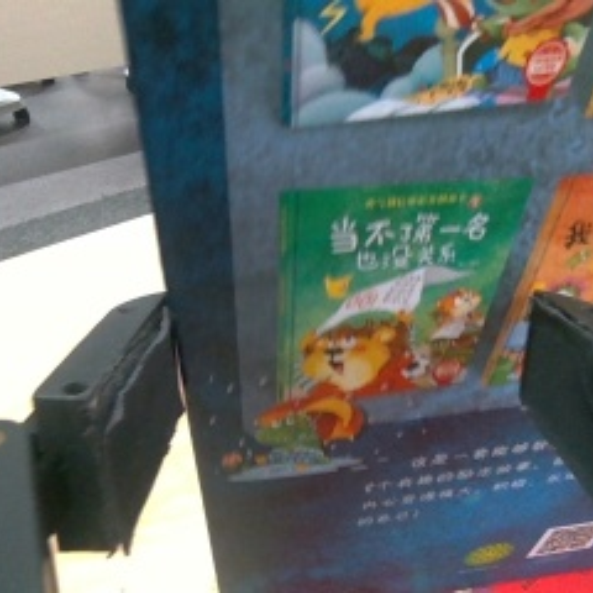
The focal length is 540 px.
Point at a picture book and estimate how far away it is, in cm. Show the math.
Position in the image: (391, 58)
Endpoints: (287, 63), (576, 63)
Span in pixels = 576 - 287 = 289 px
Real span ≈ 3.9 cm
Depth = focal length × real span / span in pixels = 540 × 3.9 / 289 = 7.3 cm
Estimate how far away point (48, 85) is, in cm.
201.7
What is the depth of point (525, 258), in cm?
9.1
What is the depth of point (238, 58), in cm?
6.6
